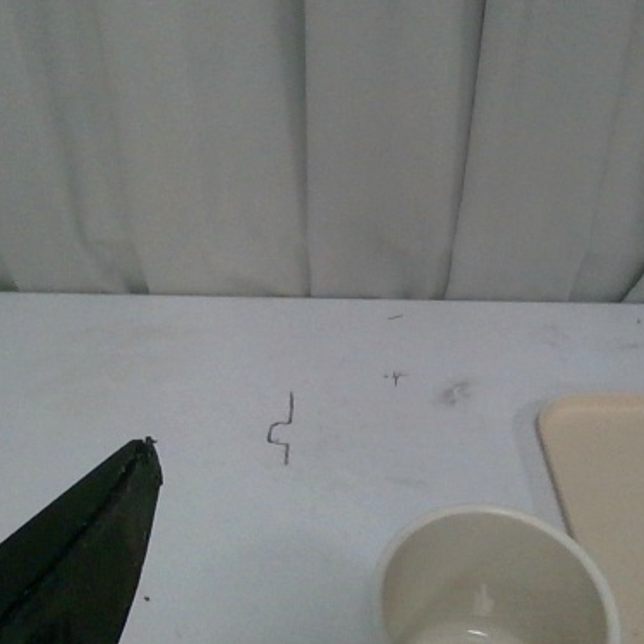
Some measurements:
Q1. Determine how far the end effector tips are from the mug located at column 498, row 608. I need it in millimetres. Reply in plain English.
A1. 277 millimeters, roughly.

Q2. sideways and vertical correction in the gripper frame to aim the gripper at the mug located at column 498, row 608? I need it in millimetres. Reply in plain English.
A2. It's 60 millimeters to the right and 234 millimeters down.

